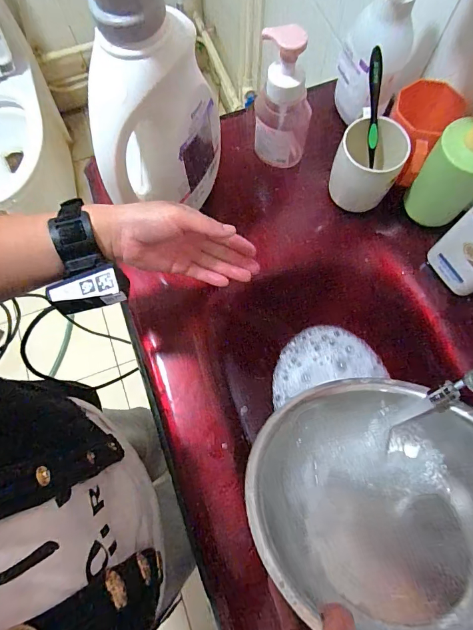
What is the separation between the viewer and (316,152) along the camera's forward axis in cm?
61.8

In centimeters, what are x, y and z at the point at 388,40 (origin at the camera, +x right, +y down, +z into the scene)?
(18.7, -34.0, 46.2)

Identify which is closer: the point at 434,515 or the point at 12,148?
the point at 434,515

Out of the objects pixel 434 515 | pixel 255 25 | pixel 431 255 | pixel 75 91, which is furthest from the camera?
pixel 75 91

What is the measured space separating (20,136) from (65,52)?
38.6 cm

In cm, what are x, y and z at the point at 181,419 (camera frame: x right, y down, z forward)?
(-7.1, 13.5, 48.2)

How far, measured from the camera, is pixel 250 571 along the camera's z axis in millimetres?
386

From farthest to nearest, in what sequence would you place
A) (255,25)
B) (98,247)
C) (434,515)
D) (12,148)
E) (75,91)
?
1. (75,91)
2. (12,148)
3. (255,25)
4. (434,515)
5. (98,247)

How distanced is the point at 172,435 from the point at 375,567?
0.27 metres

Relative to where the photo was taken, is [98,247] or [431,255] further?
[431,255]

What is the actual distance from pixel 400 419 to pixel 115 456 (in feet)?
1.11

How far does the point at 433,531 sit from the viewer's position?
1.351 ft

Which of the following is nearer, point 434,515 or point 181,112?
point 181,112

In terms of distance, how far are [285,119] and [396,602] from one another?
55.6cm

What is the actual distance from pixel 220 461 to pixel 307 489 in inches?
4.22

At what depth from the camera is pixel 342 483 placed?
45.0 cm

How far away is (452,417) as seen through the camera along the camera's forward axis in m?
0.44

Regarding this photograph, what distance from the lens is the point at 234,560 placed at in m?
0.40

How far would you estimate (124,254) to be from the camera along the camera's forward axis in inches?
14.20

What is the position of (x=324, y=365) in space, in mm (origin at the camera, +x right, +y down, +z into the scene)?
(137, 79, 581)

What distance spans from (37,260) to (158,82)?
194 millimetres

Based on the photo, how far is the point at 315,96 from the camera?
613 mm

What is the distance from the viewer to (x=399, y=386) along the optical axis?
1.538 ft
